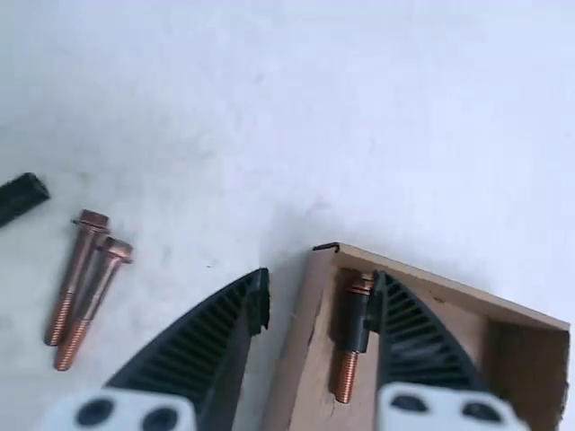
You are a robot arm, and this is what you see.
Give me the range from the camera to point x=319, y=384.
About 244 millimetres.
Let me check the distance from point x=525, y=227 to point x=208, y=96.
About 241 millimetres.
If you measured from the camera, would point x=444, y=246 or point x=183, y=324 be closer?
Point x=183, y=324.
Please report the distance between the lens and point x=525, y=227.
About 298 millimetres.
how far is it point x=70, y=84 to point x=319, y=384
About 227 millimetres.
